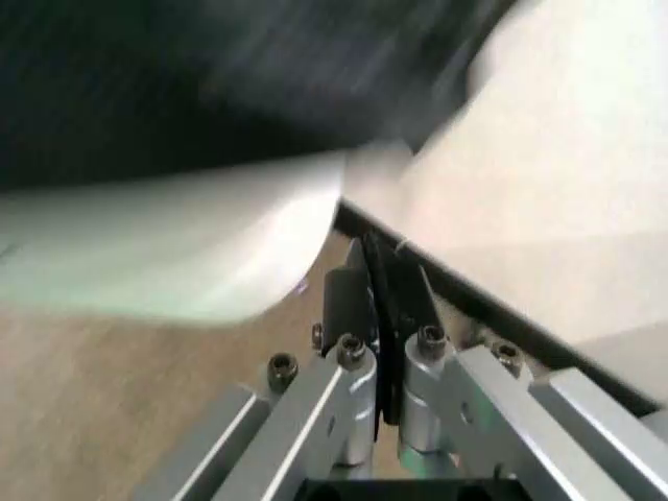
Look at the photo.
What's the camera's distance to the surface at (195, 411) (centimetres)?

39.9 cm

